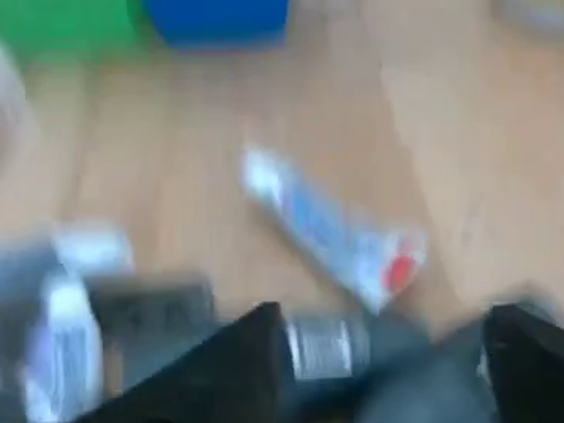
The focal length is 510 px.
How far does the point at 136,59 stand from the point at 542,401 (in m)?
0.311

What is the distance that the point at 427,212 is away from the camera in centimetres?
23.5

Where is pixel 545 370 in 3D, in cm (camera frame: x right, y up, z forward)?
(4.2, -2.5, 7.7)

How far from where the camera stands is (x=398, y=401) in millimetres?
152

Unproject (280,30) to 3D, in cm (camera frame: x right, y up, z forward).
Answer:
(0.0, 11.7, 34.1)

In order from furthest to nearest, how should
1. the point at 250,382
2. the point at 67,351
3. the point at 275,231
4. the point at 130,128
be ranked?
the point at 130,128, the point at 275,231, the point at 67,351, the point at 250,382

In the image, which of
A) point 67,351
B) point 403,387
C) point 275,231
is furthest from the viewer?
point 275,231

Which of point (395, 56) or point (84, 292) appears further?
point (395, 56)

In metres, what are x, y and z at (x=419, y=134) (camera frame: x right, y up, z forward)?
(0.073, 0.040, 0.269)

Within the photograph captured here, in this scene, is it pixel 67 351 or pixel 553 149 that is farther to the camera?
pixel 553 149

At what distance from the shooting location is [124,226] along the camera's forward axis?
0.244 m

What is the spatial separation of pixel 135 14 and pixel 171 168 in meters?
0.152

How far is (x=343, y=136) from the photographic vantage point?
27.2 cm

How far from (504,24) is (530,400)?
310mm

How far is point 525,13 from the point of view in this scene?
33.7 cm

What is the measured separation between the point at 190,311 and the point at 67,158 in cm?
14.2

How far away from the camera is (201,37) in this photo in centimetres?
34.3

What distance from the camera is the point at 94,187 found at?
26.2 cm

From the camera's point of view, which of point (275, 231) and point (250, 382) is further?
point (275, 231)

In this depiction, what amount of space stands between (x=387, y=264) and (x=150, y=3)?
0.234 m

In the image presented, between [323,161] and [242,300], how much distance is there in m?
0.087

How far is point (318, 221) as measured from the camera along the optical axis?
8.97 inches

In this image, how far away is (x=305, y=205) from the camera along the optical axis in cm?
23.4
